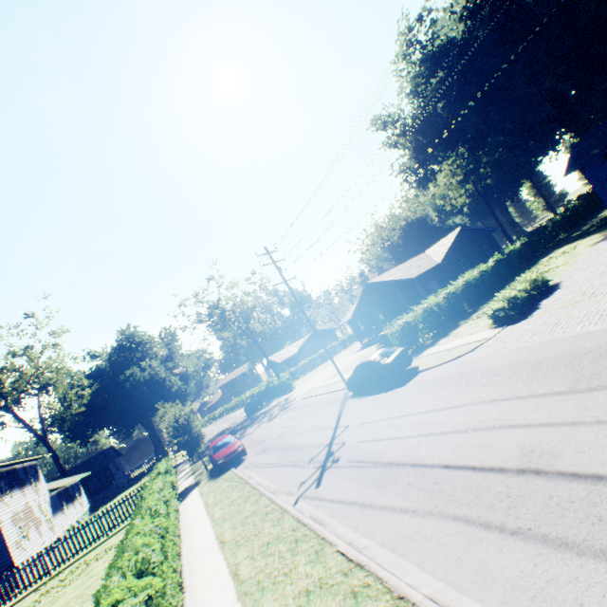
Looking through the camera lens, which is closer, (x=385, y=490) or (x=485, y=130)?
(x=385, y=490)

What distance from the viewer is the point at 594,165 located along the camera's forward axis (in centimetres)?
2358

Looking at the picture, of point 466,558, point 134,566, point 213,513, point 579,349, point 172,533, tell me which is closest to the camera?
point 466,558

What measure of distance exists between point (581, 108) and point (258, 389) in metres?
61.5

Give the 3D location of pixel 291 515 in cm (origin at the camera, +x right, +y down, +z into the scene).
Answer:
(-33, 584, 836)

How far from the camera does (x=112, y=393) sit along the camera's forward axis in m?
54.5

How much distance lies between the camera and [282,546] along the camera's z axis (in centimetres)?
718

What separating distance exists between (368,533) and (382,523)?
351mm

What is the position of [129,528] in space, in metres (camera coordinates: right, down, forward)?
(-5.54, 7.17, 9.66)

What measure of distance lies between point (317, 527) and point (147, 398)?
5946 centimetres

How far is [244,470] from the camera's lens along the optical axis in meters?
16.2

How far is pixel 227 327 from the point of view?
56.3 meters

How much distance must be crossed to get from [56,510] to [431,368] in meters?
37.4

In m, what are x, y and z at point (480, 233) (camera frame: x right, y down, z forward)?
(20.43, -8.05, 35.06)

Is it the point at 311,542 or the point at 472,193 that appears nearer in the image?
the point at 311,542

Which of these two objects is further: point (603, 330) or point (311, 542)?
point (603, 330)

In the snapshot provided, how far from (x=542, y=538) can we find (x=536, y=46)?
49.0 metres

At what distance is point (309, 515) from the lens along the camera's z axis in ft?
26.5

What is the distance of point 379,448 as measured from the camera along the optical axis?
9484mm

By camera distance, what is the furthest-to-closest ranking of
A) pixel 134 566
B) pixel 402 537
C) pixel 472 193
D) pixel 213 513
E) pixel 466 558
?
pixel 472 193 > pixel 213 513 > pixel 134 566 > pixel 402 537 > pixel 466 558

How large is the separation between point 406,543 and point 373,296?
29.4m

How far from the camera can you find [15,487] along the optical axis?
24.7 metres

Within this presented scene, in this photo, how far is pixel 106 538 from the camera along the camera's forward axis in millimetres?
19516
